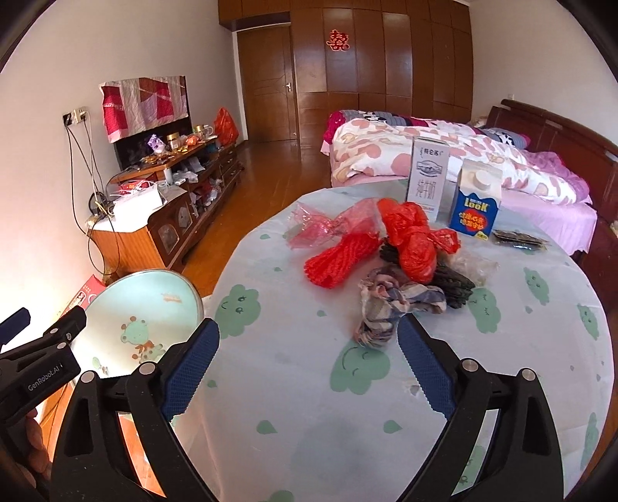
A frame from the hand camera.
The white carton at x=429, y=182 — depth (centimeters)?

30.6

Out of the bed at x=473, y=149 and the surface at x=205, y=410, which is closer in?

surface at x=205, y=410

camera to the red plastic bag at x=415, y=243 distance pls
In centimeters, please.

21.3

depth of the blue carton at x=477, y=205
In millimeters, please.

285

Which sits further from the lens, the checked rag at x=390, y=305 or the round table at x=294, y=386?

checked rag

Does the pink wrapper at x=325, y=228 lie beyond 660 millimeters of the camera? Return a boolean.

false

